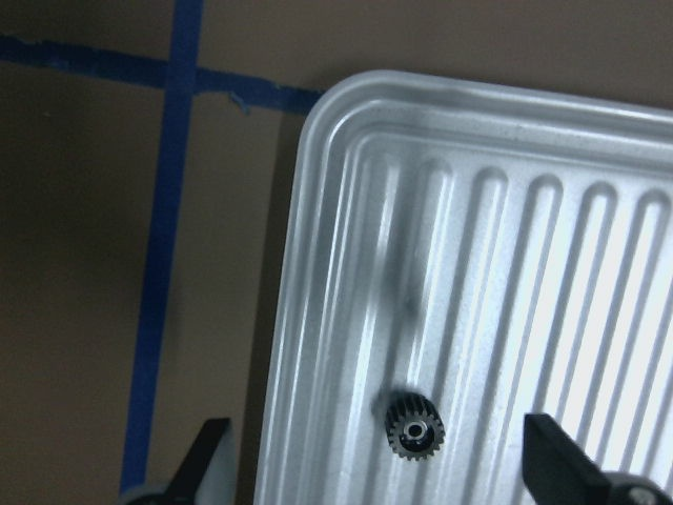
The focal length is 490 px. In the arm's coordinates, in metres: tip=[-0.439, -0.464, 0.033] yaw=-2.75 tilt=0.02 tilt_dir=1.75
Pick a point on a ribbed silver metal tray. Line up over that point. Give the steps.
Ribbed silver metal tray: at (317, 138)
Going straight down, the gripper lands at: (371, 398)
Gap right in the picture ≈ -0.018 m
Gap up in the picture ≈ 0.097 m
Picture right, in the arm's axes = (cos(yaw), sin(yaw)) = (cos(-2.75), sin(-2.75)) = (-0.924, -0.382)
Picture up, in the arm's axes = (-sin(yaw), cos(yaw)) = (0.382, -0.924)
Move = gap right × picture right + gap up × picture up = -0.018 × (-0.924, -0.382) + 0.097 × (0.382, -0.924) = (0.054, -0.083) m
Target = tip + move = (-0.439, -0.464) + (0.054, -0.083) = (-0.385, -0.547) m
Distance to move = √(0.054² + (-0.083)²) = 0.099 m
Lined up before moving (within 0.02 m)? 0.099 ≥ 0.02, so no
